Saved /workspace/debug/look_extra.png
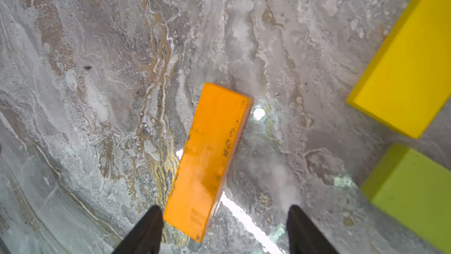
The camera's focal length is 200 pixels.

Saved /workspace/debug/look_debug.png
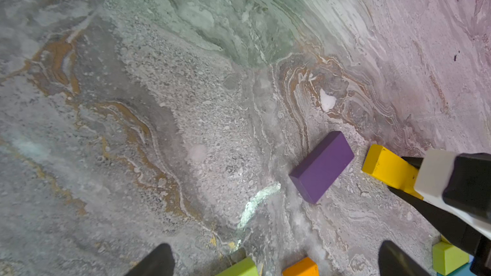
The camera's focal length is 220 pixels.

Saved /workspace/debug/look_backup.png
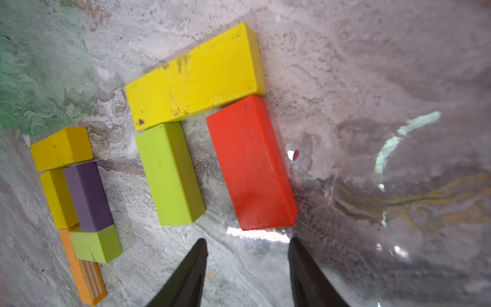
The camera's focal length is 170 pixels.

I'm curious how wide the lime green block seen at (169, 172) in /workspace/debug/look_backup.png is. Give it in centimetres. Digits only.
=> 3.3
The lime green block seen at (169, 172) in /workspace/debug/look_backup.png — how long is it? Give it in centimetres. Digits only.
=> 6.0
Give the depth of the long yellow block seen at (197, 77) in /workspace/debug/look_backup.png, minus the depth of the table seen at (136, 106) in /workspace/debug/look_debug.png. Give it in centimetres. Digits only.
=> -5.0
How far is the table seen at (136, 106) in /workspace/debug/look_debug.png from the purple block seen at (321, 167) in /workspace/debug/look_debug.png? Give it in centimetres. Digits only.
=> 14.3
